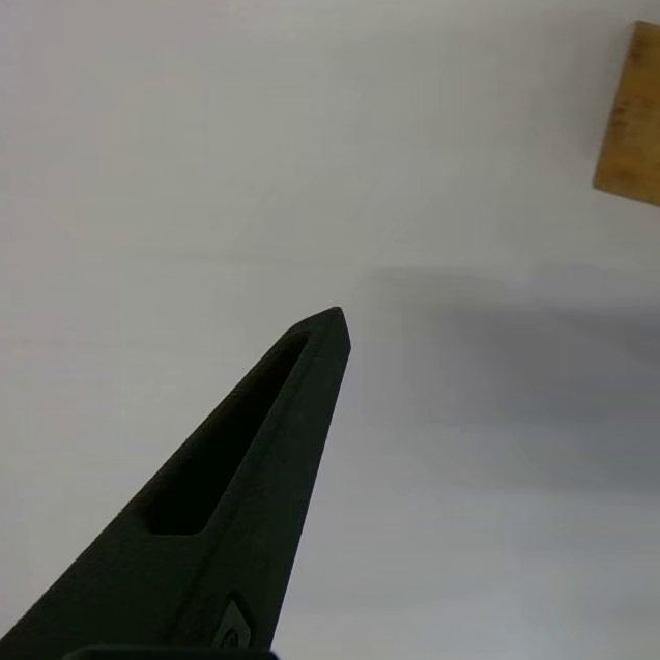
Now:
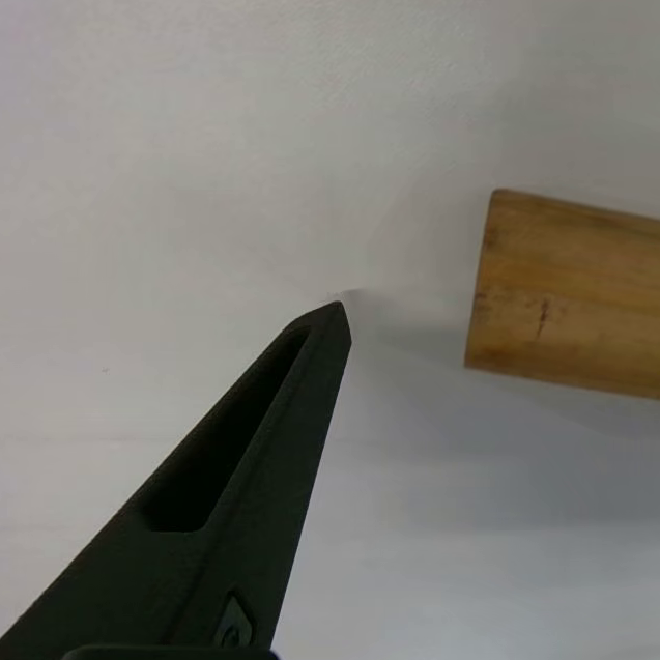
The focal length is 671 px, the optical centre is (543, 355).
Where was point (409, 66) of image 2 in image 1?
out of view
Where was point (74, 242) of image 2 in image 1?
[226, 74]
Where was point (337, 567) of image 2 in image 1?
[419, 421]
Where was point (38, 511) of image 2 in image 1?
[162, 335]
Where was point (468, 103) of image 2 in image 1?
out of view
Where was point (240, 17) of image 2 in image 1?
out of view
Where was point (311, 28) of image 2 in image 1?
out of view
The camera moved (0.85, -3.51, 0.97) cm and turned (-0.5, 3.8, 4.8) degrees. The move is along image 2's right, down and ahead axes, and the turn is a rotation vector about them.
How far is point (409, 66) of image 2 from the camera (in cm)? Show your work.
Same point in image 1: out of view, so can't triangulate
Estimated depth ≈ 12.3 cm
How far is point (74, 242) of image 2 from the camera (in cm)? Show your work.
Same point in image 1: (226, 74)
Lens distortion: small
Without the rotation = (226, 74) rotated by (0.5, -3.8, -4.8) degrees = (145, 87)
Parallax in y = 87 - 242 = -155 px
Pixels from centre = 87 - 355 = -268 px
Depth = (focal length × move down - pixels from centre × move ahead) / parallax = (671 × (-3.51) - (-268) × 0.97) / (-155) = (-2355.21 - (-259.96)) / (-155) = -2095.25 / (-155) = 13.5 cm
